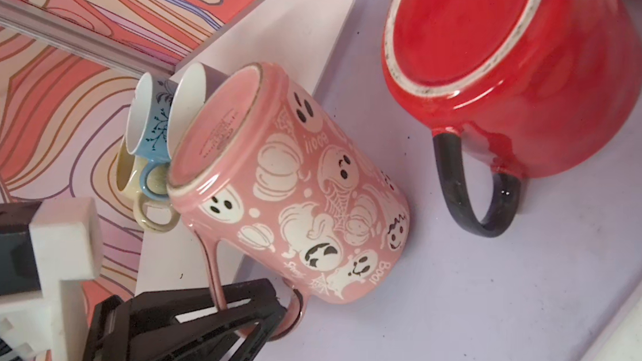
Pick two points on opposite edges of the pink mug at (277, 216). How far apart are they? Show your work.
Actual size ≈ 13.0 cm
Opposite edges: (191, 125), (356, 299)
Size in the image = √((356 - 191)² + (299 - 125)²) = 240 px
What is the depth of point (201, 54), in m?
0.599
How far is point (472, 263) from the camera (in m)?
0.219
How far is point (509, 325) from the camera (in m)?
0.198
